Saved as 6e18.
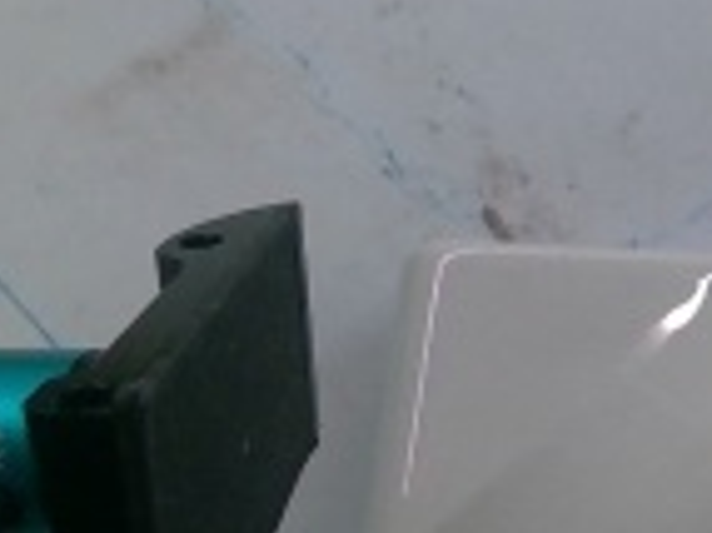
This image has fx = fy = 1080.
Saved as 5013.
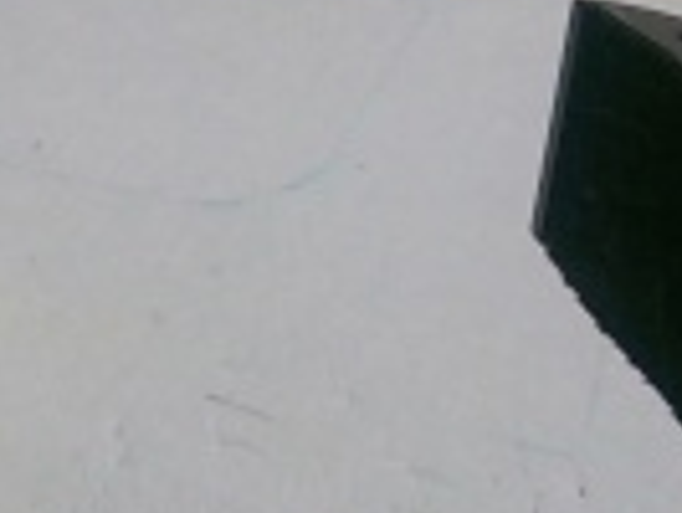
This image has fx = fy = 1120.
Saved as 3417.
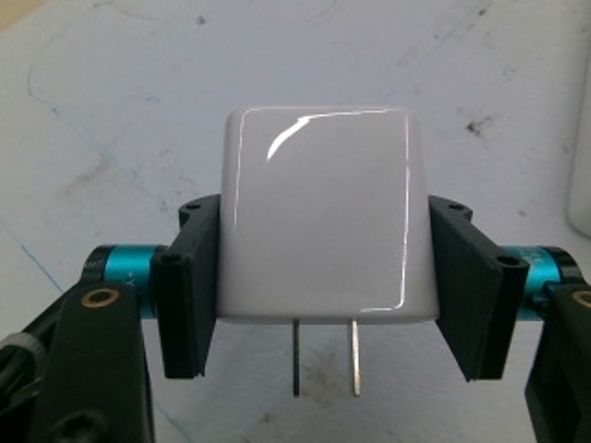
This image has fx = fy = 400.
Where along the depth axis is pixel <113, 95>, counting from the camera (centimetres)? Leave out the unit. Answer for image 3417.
20.1
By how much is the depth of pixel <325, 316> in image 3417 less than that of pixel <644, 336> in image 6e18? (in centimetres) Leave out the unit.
4.7
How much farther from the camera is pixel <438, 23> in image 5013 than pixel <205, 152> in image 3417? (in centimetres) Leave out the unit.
20.7
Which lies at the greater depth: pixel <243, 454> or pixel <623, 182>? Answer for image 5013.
pixel <243, 454>
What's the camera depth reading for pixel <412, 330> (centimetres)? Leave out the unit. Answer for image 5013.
24.7
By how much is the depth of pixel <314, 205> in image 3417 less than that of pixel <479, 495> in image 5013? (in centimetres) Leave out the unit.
13.4
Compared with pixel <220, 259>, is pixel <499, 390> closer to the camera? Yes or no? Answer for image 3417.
No
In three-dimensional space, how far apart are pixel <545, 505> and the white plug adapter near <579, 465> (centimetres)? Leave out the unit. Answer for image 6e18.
0.6
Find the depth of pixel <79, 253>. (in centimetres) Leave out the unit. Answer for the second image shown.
25.8
